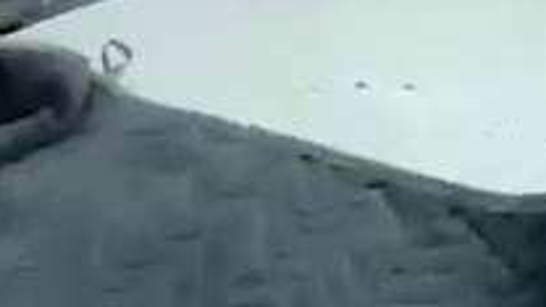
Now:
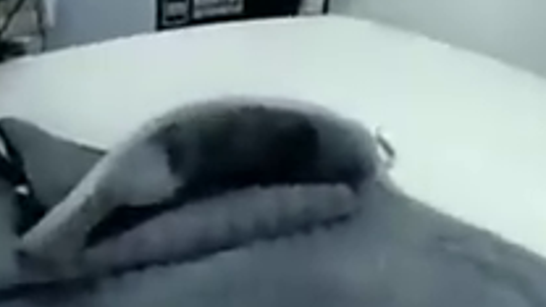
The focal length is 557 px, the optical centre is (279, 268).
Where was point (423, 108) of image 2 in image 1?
[429, 48]
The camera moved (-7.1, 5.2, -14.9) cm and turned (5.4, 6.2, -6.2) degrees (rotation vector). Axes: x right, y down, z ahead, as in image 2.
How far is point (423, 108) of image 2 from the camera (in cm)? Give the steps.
In image 1: (429, 48)
Lens distortion: too large to triangulate
Depth ~ 61.3 cm
